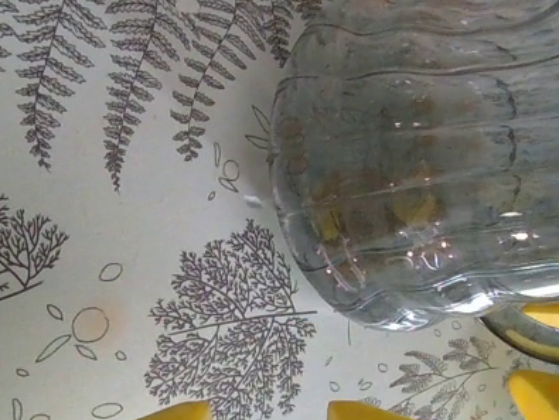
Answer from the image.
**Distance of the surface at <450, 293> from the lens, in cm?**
13.4cm

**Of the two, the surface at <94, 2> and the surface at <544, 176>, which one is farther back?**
the surface at <94, 2>

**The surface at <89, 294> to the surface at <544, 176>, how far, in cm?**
10.5cm

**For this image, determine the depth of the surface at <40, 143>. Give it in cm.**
12.6cm

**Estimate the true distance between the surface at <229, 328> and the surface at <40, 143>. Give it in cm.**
7.3cm

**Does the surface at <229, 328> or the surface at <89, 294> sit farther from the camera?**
the surface at <229, 328>

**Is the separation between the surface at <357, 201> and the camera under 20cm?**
yes

